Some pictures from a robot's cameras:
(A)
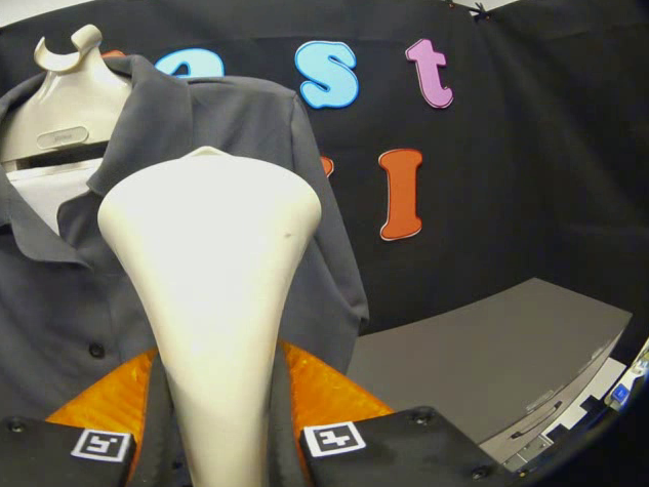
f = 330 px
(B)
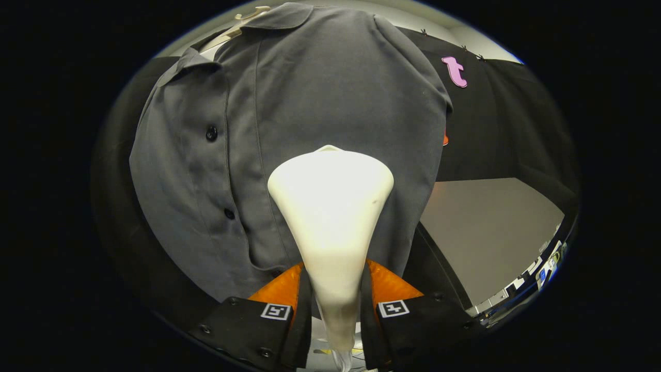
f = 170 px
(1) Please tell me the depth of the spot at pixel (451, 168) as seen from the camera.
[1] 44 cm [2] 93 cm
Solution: [2]
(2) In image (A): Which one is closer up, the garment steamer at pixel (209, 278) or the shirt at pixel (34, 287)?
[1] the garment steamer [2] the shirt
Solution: [1]
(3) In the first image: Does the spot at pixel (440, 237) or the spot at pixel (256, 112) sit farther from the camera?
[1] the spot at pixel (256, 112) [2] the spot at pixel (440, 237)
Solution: [2]
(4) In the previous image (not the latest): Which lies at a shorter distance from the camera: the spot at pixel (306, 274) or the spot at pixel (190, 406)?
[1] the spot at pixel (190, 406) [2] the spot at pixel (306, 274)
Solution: [1]
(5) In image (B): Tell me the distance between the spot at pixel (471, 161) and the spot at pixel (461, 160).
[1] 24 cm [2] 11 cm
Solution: [2]
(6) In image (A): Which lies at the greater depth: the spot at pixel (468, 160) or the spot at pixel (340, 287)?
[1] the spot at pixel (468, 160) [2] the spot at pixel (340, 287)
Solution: [1]
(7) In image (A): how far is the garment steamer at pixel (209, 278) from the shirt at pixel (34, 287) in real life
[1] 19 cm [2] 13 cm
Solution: [1]
